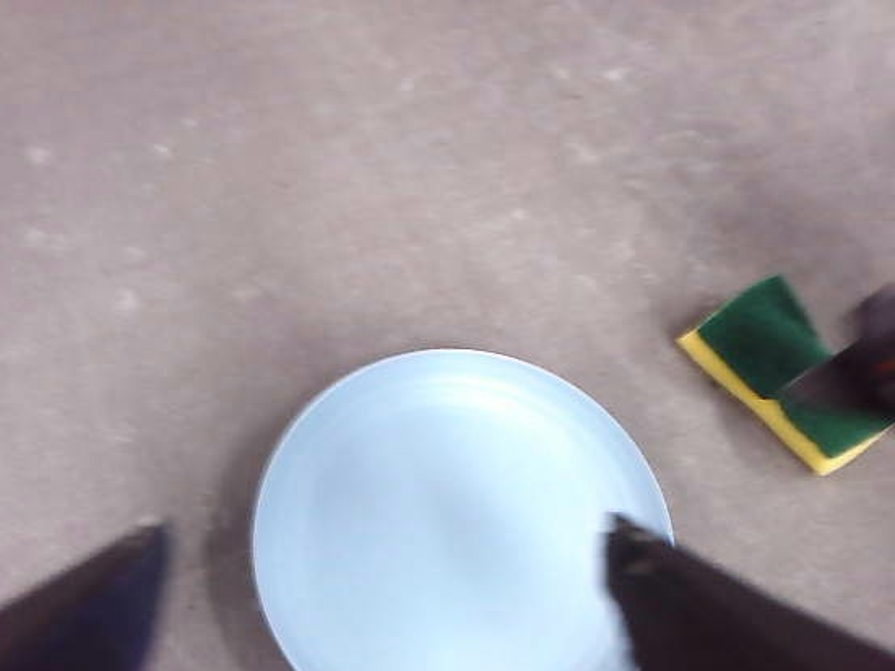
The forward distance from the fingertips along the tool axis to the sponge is 0.281 metres.
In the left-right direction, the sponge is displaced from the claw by 0.207 metres right.
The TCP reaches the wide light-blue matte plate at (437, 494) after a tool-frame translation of 0.026 metres right, 0.115 metres down and 0.229 metres forward.
